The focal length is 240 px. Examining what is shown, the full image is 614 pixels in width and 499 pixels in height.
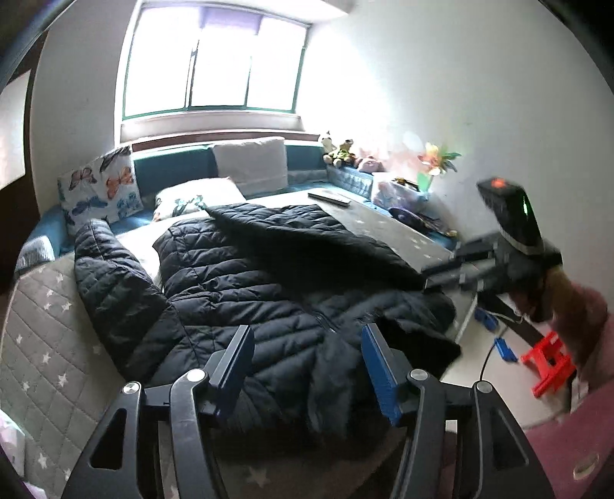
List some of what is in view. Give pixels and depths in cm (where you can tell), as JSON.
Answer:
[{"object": "red stool", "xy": [548, 368]}, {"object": "grey star-patterned cover", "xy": [50, 337]}, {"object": "grey cushion", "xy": [253, 165], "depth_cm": 177.0}, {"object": "sleeve", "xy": [111, 276], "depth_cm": 28.6}, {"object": "large black quilted jacket", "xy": [245, 276], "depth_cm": 40.4}, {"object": "remote", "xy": [329, 198], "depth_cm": 92.0}]

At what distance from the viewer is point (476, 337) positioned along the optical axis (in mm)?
1585

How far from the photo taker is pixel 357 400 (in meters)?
0.192

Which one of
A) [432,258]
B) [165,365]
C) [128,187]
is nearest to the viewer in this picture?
[165,365]

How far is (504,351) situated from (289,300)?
6.951 feet

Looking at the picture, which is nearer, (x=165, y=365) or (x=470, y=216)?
(x=165, y=365)

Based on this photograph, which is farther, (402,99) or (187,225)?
(402,99)

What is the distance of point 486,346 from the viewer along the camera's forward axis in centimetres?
149.7

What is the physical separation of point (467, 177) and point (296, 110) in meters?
2.226

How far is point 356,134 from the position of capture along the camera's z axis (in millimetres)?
2133

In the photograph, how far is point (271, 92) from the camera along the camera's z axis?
88.80 inches

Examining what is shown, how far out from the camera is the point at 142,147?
52.31 inches

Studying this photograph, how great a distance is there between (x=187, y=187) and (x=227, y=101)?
1.514 metres

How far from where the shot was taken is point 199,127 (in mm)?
1835

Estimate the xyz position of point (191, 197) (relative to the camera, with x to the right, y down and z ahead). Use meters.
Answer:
(-0.630, -0.380, 1.145)

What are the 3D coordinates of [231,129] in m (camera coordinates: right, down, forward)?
(-0.775, -1.423, 2.062)

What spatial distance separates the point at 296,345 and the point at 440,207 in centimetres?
198.5

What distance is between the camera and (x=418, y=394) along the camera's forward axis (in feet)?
0.238
